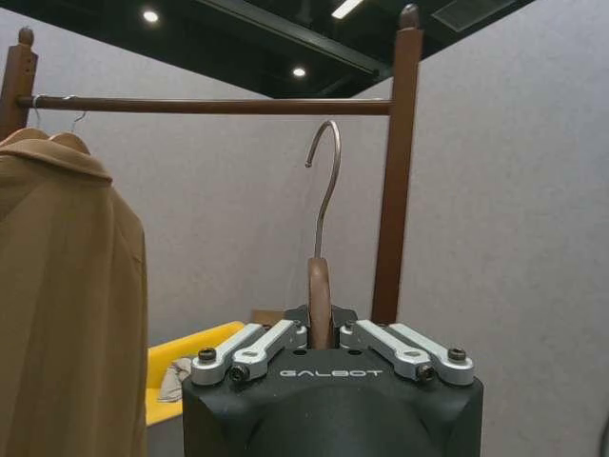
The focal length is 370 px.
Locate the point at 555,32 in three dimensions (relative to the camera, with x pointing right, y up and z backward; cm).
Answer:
(52.5, 41.2, -76.6)

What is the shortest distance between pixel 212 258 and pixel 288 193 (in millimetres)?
396

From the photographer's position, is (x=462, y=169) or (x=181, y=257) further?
(x=181, y=257)

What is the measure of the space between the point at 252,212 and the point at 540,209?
97.6cm

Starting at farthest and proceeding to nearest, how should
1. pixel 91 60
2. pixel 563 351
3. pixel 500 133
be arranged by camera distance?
pixel 91 60, pixel 500 133, pixel 563 351

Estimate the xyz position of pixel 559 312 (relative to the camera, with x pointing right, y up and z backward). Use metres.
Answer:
(0.482, -0.151, -0.690)

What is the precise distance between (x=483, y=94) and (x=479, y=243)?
1.155 ft

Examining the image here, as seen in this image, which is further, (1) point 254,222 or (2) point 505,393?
(1) point 254,222

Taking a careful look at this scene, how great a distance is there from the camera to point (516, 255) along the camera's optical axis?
0.76 metres

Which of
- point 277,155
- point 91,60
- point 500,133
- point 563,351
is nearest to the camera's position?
point 563,351

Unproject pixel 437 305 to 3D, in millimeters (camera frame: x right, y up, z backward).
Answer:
(329, -177, -898)

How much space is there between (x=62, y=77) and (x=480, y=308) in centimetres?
138.9

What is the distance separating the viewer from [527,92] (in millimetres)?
792

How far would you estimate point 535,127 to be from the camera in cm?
76.9

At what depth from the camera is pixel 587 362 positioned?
25.60 inches

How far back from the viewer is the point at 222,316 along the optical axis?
1420 millimetres

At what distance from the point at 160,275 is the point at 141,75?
2.267ft

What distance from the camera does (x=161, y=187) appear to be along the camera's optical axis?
1.30 metres

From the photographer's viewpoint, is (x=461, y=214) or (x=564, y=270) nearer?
(x=564, y=270)

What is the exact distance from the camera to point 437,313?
0.90 m

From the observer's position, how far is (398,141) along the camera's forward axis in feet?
1.73

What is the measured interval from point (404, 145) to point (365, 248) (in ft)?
2.25

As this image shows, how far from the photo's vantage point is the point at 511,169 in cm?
79.4
